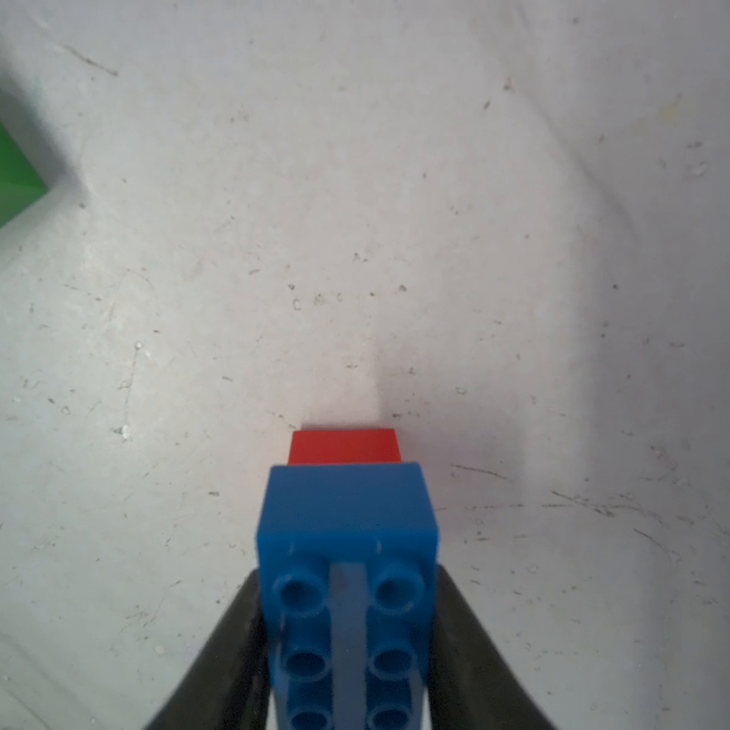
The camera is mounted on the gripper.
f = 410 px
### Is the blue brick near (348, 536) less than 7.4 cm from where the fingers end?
yes

